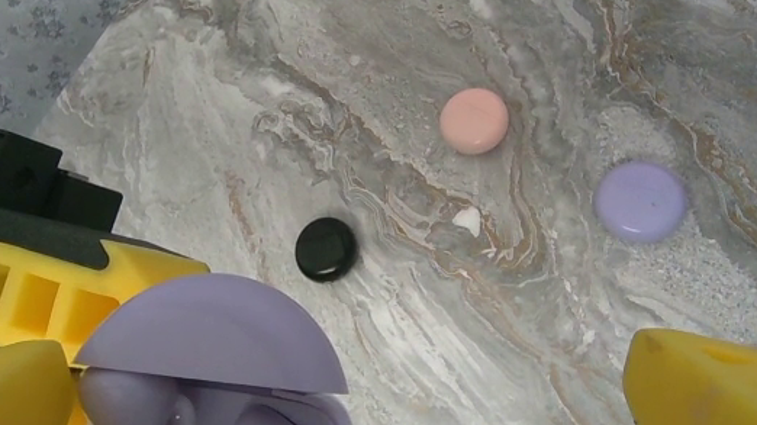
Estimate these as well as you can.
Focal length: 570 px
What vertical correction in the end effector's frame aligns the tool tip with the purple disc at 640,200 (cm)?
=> down 9.9 cm
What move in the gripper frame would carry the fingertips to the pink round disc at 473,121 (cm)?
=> right 9.4 cm; down 8.3 cm; forward 30.3 cm
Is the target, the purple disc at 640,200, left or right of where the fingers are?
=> right
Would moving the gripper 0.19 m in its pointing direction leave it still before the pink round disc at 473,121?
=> yes
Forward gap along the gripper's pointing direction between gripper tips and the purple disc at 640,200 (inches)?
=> 8.6 in
